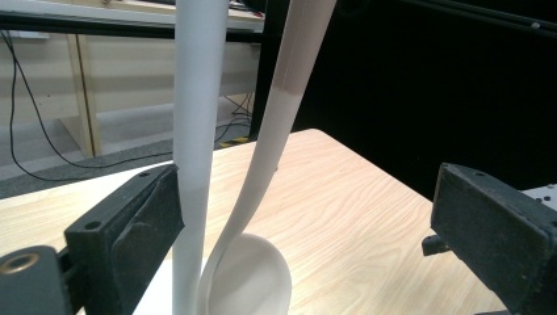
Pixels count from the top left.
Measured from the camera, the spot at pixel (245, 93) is 2.00 metres away.
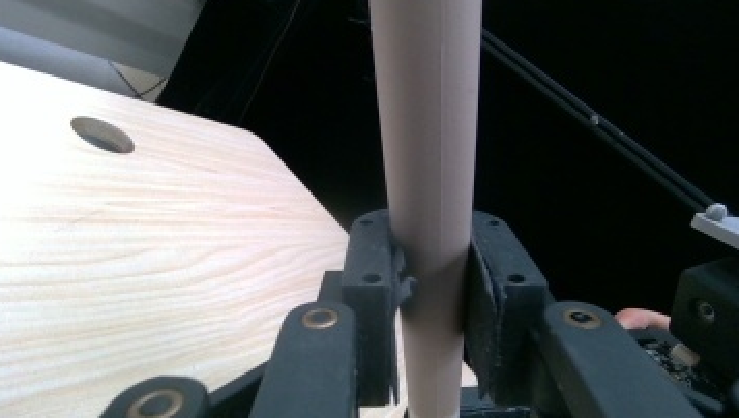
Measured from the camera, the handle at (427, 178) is 0.08 metres away.
